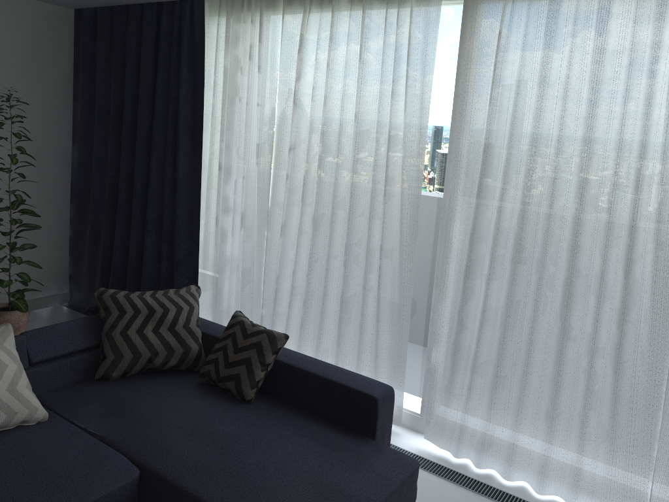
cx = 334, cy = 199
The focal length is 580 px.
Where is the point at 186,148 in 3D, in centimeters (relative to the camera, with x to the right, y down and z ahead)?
(-108, -37, 421)

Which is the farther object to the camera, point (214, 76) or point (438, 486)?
point (214, 76)

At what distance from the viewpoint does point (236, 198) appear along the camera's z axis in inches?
159

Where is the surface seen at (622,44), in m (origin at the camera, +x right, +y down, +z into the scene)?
(1.31, -0.70, 2.62)

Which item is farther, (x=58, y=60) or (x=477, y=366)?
(x=58, y=60)

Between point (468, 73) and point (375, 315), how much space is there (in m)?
1.49

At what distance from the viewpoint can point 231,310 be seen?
411 centimetres

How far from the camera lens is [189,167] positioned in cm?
422

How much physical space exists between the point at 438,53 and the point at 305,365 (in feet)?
6.08

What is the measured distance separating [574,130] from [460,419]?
163 cm

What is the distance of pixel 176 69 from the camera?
4.23 metres

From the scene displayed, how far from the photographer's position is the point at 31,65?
4626 millimetres

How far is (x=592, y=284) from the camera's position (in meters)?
2.74

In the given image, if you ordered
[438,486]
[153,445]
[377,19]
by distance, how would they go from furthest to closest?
1. [377,19]
2. [438,486]
3. [153,445]

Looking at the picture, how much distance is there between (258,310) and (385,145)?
1485mm

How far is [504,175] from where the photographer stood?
9.54 feet

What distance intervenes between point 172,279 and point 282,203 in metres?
1.22

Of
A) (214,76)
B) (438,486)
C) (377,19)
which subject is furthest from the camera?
(214,76)

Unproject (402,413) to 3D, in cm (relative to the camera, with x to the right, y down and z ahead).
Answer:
(40, 125, 338)

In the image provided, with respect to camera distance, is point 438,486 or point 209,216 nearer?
point 438,486

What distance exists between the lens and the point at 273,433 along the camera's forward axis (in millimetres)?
2637

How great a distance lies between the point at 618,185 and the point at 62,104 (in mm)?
4312

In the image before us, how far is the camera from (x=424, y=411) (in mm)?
3380
